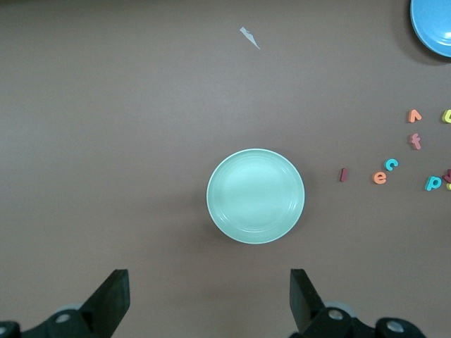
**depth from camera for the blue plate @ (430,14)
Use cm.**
51.9 centimetres.

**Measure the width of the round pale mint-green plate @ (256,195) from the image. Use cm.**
19.7 centimetres.

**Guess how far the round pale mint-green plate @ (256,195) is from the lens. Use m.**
0.570 metres.

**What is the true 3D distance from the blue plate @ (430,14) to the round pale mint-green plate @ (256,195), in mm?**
481 millimetres.

